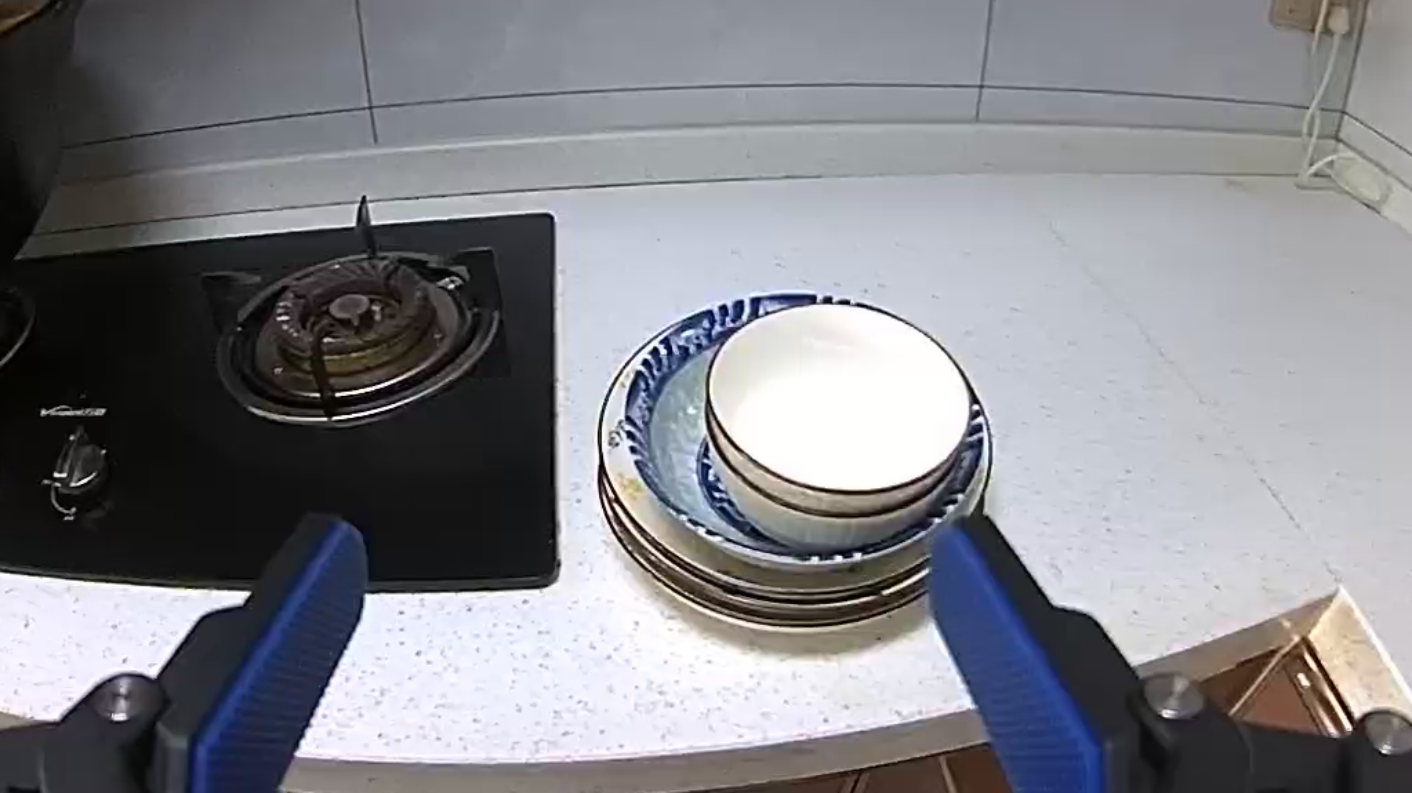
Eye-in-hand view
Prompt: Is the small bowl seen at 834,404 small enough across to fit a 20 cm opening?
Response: Yes.

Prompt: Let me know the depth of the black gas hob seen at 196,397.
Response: 20.1 in.

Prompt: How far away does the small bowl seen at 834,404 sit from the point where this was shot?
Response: 13.5 in.

